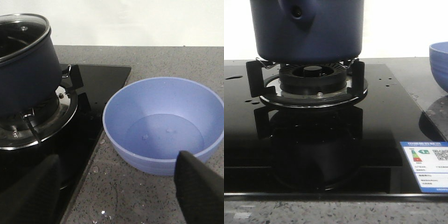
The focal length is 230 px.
Distance between the light blue bowl near (166, 123) and the surface at (169, 209) please
(in cm) Digits only. 12.3
Distance between the surface at (142, 26) and the surface at (184, 68) please
(in cm) Digits only. 15.5
Distance between the surface at (149, 200) and the surface at (75, 163) please
(in cm) Digits only. 11.5
Distance between the surface at (93, 30) and the surface at (108, 57) please
(in cm) Digits only. 9.2
From the camera, how far is the light blue bowl near (166, 123) (cm)? Digits only. 34.1
